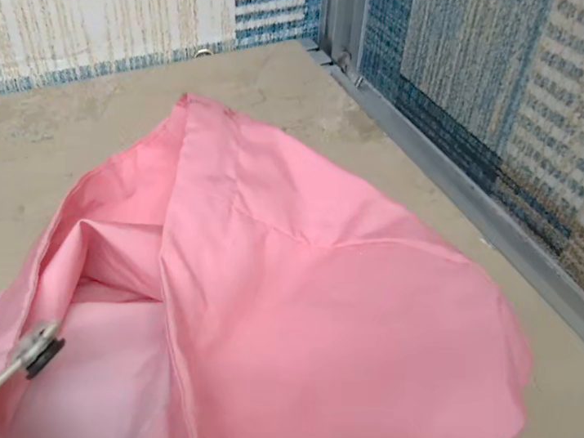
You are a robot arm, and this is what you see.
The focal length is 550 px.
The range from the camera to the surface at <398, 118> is 49.4 centimeters.
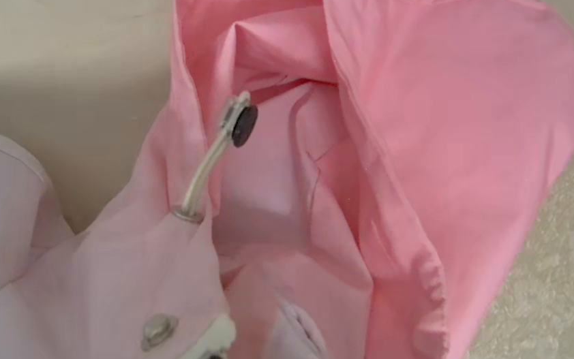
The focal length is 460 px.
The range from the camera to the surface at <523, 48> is 23.6 centimeters.
